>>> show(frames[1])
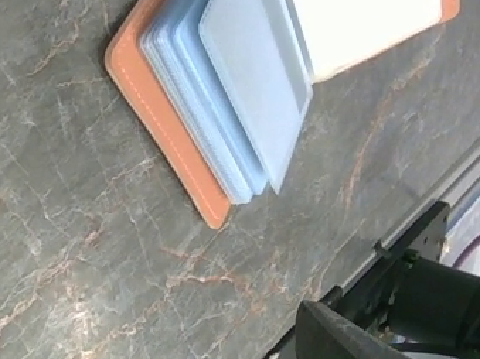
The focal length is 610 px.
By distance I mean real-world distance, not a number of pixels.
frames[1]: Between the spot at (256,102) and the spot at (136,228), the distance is 66 mm.
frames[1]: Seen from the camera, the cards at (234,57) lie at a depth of 221 mm.
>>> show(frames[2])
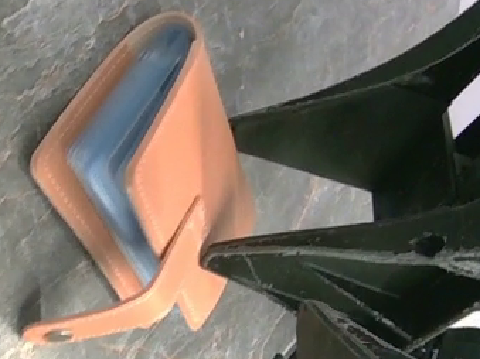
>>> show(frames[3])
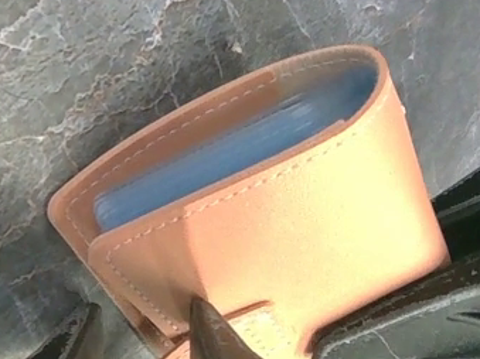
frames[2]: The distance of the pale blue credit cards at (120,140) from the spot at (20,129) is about 31 mm.
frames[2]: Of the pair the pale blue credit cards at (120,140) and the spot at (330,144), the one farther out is the spot at (330,144).
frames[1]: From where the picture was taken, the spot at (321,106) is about 330 mm away.
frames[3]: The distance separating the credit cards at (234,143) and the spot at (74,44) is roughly 39 mm.
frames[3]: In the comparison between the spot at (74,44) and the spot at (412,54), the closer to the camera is the spot at (74,44).
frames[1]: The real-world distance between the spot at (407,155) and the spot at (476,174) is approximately 210 mm.
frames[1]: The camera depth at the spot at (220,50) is 211 mm.
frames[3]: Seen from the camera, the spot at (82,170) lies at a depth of 133 mm.
